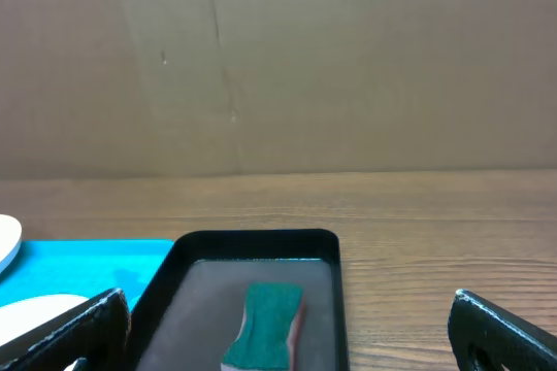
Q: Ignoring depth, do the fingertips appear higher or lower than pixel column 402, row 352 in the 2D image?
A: Higher.
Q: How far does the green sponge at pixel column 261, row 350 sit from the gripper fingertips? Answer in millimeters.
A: About 194 millimeters.
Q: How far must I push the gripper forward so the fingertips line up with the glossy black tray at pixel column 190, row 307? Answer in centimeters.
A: About 18.7 centimeters.
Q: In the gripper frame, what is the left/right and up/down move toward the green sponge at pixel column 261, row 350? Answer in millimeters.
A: Left: 21 millimeters and down: 157 millimeters.
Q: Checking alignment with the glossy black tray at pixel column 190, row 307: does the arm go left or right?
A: Left.
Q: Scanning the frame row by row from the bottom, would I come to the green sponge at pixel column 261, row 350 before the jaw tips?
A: Yes.
